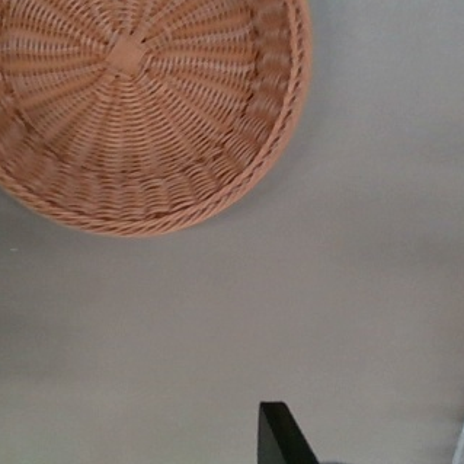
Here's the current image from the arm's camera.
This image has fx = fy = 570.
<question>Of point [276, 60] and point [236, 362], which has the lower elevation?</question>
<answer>It's point [236, 362].</answer>
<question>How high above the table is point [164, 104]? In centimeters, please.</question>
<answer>It's 1.5 cm up.</answer>
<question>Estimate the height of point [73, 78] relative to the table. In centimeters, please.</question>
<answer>Its height is 1.5 cm.</answer>
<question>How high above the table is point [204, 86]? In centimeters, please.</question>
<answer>Its height is 1.5 cm.</answer>
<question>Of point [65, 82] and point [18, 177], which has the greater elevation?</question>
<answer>It's point [18, 177].</answer>
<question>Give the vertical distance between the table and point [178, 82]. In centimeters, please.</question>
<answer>Its height is 1.5 cm.</answer>
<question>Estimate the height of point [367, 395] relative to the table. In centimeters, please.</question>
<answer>It's 0.0 cm up.</answer>
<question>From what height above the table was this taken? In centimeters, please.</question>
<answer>The camera is at 50.9 cm.</answer>
